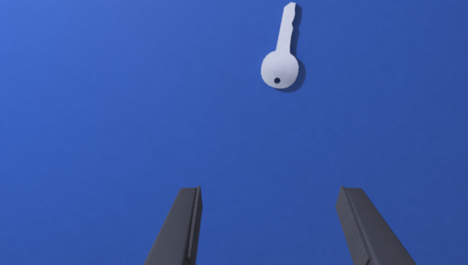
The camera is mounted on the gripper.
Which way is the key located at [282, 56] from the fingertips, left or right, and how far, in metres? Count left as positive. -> -0.015
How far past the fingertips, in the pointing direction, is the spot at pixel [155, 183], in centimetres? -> 9.9
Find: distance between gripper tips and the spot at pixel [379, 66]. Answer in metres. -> 0.116
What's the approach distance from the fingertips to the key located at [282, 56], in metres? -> 0.101
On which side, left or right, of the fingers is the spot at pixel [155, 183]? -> left
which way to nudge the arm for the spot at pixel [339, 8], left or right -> right
